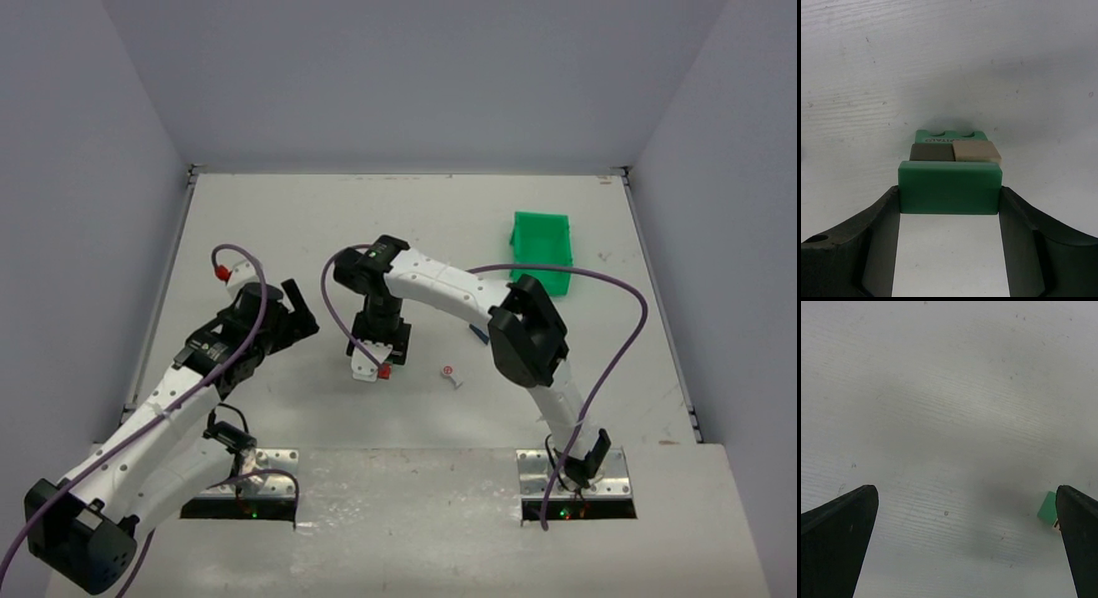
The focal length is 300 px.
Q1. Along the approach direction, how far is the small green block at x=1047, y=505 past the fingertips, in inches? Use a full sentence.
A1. Projected onto the approach axis, the distance from the fingertips to the small green block at x=1047, y=505 comes to 3.3 inches.

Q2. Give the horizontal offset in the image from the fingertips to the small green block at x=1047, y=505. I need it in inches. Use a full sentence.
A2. Taken left-right from the claw, the small green block at x=1047, y=505 is located 3.0 inches to the right.

